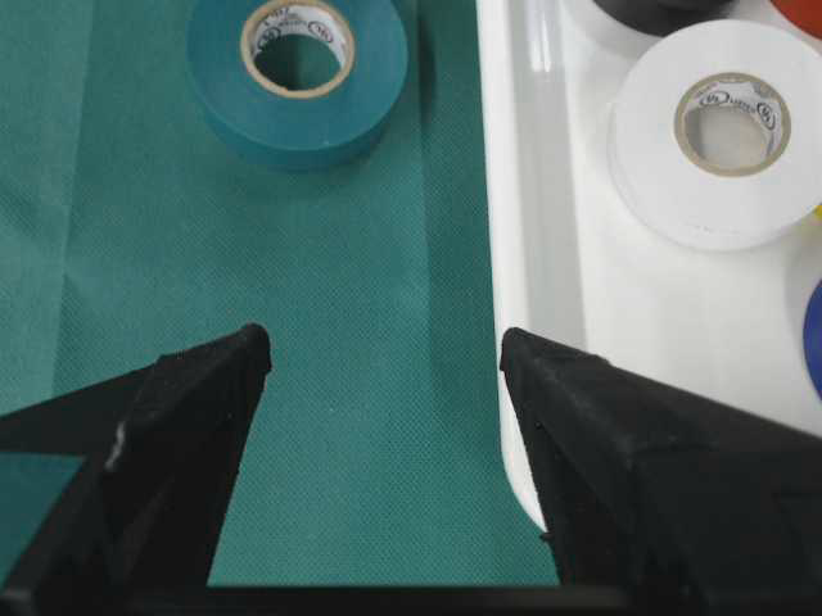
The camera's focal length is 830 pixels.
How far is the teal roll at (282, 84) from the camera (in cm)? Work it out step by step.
Physical size ≈ 6.7 cm
Edge pixels: (195, 84), (403, 84)
Apparent size = 403 - 195 = 208 px
Depth = focal length · physical size / apparent size = 830 · 6.7 / 208 = 26.7 cm
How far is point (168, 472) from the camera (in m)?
0.104
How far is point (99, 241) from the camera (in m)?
0.268
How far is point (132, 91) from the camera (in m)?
0.280
